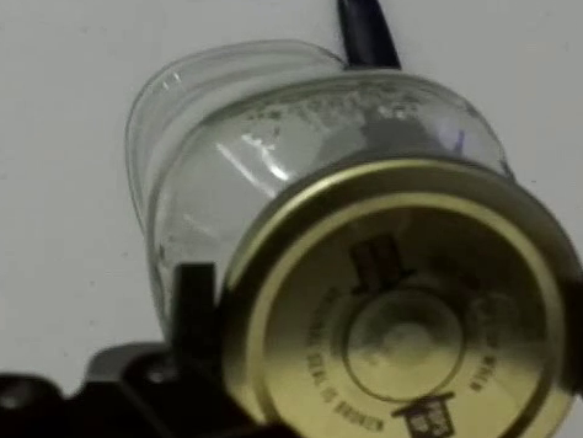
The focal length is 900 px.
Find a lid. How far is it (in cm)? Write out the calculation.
Pixel: (402, 274)
Endpoints: (264, 214), (558, 424)
Apparent span = √((558 - 264)² + (424 - 214)²) = 361 px
Real span ≈ 6.3 cm
Depth = focal length × real span / apparent span = 900 × 6.3 / 361 = 15.7 cm
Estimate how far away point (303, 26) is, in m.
0.32
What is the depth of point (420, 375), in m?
0.15
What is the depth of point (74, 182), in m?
0.32
